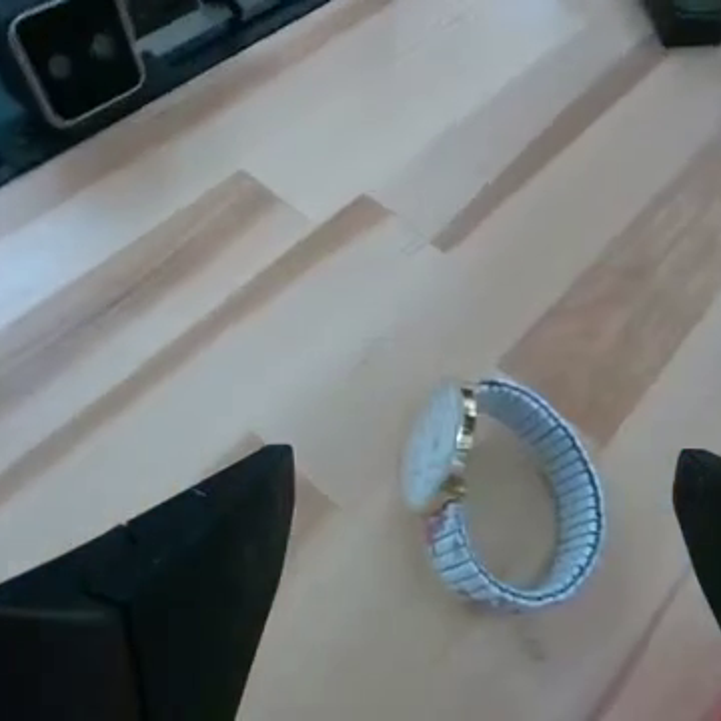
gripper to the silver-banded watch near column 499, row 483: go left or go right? My answer: right.
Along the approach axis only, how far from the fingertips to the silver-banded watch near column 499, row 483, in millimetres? 86mm or so.
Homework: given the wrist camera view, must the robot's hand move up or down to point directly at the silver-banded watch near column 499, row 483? Down in the wrist-cam view.
